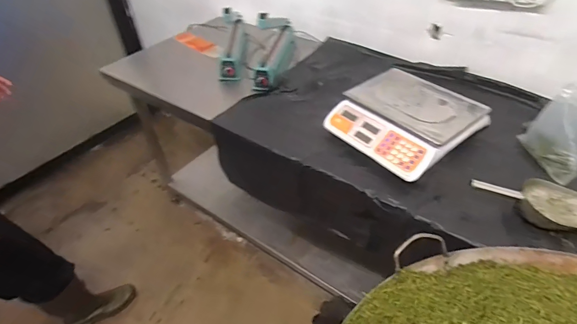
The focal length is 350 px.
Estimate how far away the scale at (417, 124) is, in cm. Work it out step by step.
Edge pixels: (323, 126), (491, 108)
Actual span ≈ 47.5 cm
Apparent span = √((491 - 323)² + (126 - 108)²) = 169 px
Distance = focal length · actual span / apparent span = 350 · 47.5 / 169 = 98.4 cm
